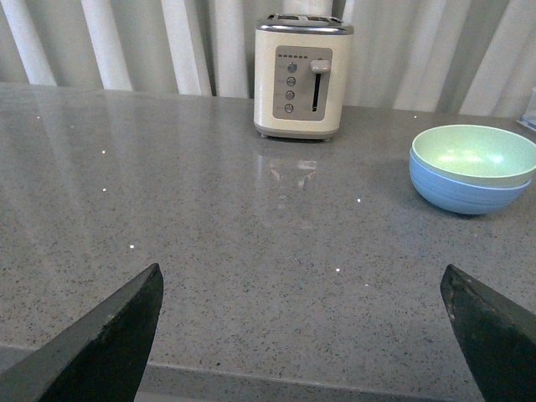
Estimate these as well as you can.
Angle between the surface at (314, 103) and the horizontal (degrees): 88
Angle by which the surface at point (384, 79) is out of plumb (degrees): 2
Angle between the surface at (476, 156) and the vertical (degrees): 22
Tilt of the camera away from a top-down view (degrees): 59
